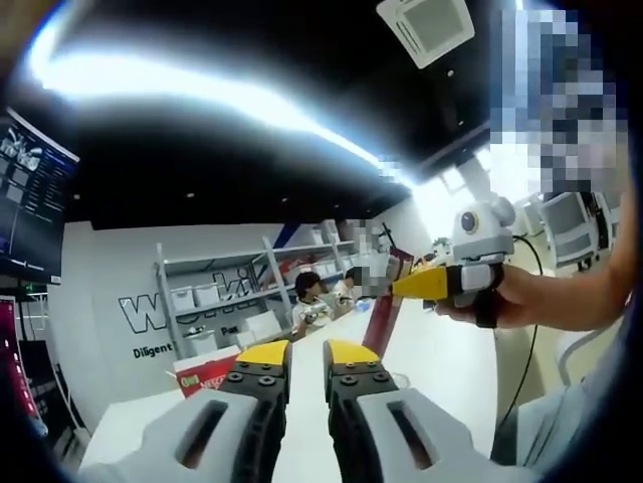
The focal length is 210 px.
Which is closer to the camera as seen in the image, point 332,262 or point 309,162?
point 309,162

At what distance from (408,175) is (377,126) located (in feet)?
7.778

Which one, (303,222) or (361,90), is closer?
(361,90)

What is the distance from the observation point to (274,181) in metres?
3.087

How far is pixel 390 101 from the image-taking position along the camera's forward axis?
89.78 inches

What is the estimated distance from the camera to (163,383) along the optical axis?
1.625 meters

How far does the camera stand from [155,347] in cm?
179.0

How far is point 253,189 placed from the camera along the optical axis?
3.000 meters

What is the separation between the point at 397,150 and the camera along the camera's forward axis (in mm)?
3532

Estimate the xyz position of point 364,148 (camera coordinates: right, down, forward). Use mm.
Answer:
(805, -1546, 3129)

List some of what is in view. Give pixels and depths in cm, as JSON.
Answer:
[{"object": "white desk", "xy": [442, 357], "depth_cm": 38.2}, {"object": "red box", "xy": [206, 368], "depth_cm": 47.8}, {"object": "slim red coffee pouch", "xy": [383, 324], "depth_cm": 16.2}]

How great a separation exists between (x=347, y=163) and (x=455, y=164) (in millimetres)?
3567

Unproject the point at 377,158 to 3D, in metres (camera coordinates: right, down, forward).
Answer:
(1.078, -1.467, 3.329)

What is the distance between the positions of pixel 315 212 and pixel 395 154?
211.8 cm

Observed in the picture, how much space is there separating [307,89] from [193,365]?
241.2cm

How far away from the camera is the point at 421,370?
37.8cm

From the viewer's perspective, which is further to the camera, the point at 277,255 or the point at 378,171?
the point at 378,171

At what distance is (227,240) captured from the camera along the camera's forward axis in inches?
127.02
